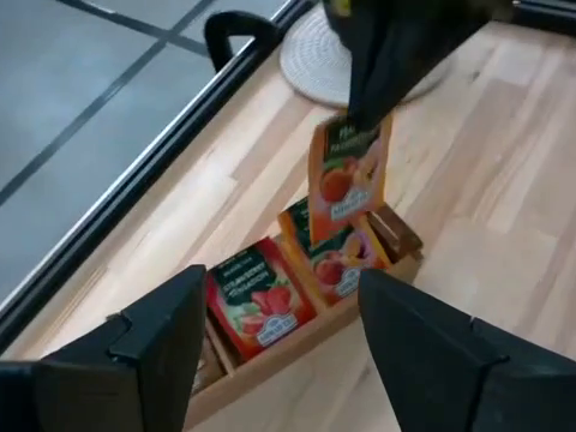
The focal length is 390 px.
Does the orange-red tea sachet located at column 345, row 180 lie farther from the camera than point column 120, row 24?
Nope
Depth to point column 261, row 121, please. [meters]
About 0.438 m
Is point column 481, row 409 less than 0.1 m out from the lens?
Yep
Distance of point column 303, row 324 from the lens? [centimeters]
About 29.6 cm
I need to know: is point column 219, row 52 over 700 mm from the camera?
Nope
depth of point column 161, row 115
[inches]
About 65.4 in
